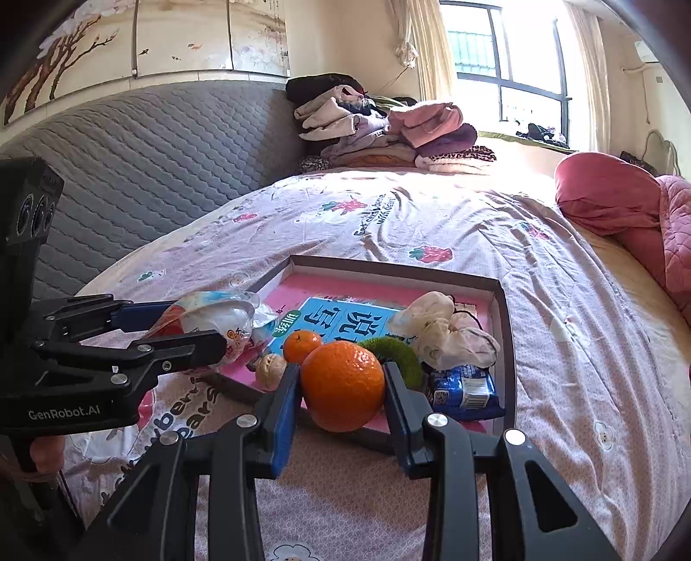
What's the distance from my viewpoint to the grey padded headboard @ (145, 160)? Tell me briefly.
Approximately 57.0 cm.

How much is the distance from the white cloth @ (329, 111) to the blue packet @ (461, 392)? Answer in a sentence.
I'd say 134.4 cm.

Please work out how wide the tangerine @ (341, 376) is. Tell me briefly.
Around 3.3 cm across.

